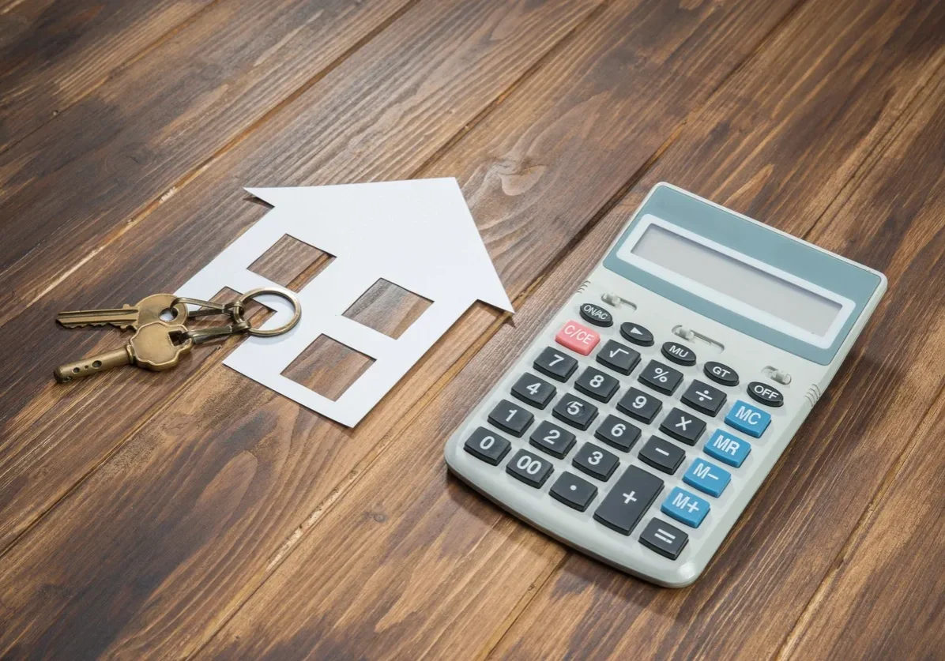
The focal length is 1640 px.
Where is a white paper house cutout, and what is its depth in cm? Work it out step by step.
Pixel: (364, 254)
Opposite edges: (179, 294), (477, 234)
Apparent span = √((477 − 179)² + (294 − 234)²) = 304 px
Real span ≈ 11.6 cm
Distance from the camera = focal length × real span ÷ apparent span = 1640 × 11.6 ÷ 304 = 62.6 cm
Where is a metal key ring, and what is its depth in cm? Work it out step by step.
Pixel: (274, 293)
Opposite edges: (234, 309), (300, 312)
Apparent span = √((300 − 234)² + (312 − 309)²) = 66 px
Real span ≈ 2.5 cm
Distance from the camera = focal length × real span ÷ apparent span = 1640 × 2.5 ÷ 66 = 62.1 cm
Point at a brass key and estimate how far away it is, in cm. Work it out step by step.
Pixel: (135, 352)
Opposite edges: (56, 376), (188, 337)
Apparent span = √((188 − 56)² + (376 − 337)²) = 138 px
Real span ≈ 5.0 cm
Distance from the camera = focal length × real span ÷ apparent span = 1640 × 5.0 ÷ 138 = 59.4 cm
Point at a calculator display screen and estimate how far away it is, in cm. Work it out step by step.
Pixel: (736, 279)
Opposite edges: (628, 241), (837, 322)
Apparent span = √((837 − 628)² + (322 − 241)²) = 224 px
Real span ≈ 8.1 cm
Distance from the camera = focal length × real span ÷ apparent span = 1640 × 8.1 ÷ 224 = 59.3 cm
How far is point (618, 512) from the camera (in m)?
0.540
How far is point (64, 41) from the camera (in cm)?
71.4
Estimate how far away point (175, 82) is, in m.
0.697
